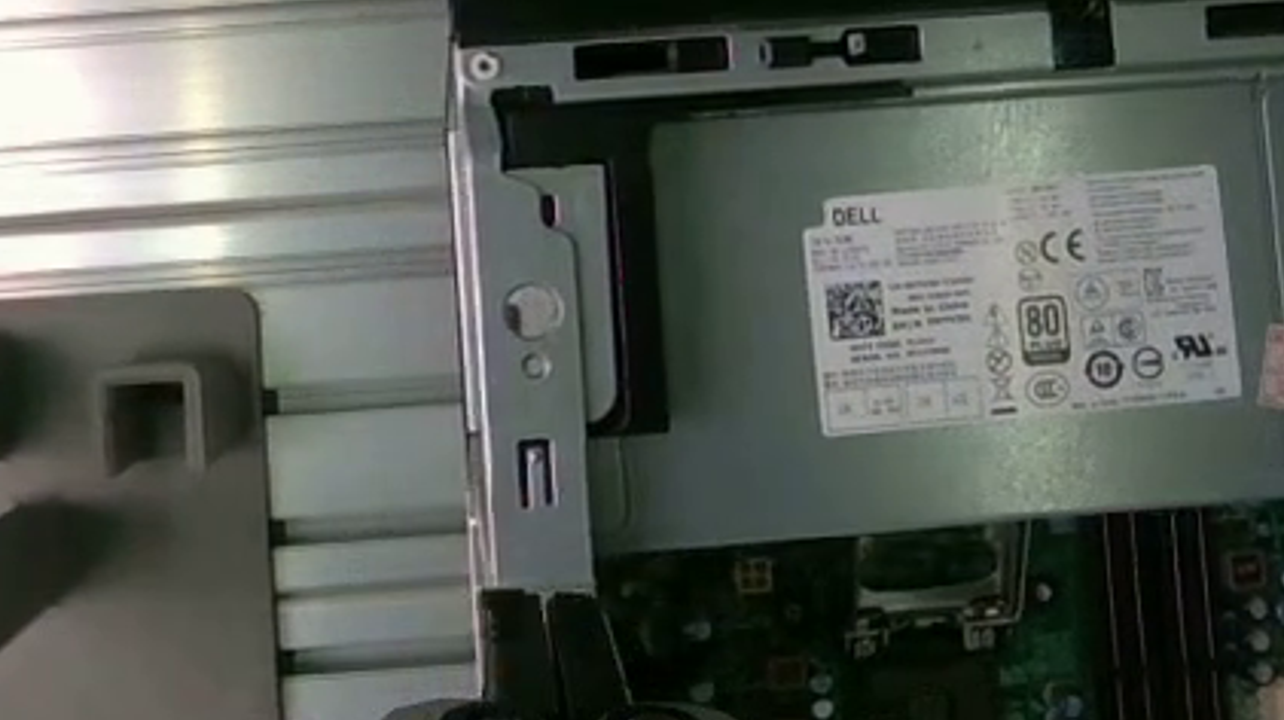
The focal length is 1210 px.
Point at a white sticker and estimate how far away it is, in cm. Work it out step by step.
Location: (1072, 294)
Opposite edges: (814, 319), (1227, 281)
Size in pixels = √((1227 - 814)² + (319 - 281)²) = 415 px
True size ≈ 7.6 cm
Distance = focal length · true size / size in pixels = 1210 · 7.6 / 415 = 22.2 cm
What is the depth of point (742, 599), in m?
0.350
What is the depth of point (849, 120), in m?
0.217
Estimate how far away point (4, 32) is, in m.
0.376
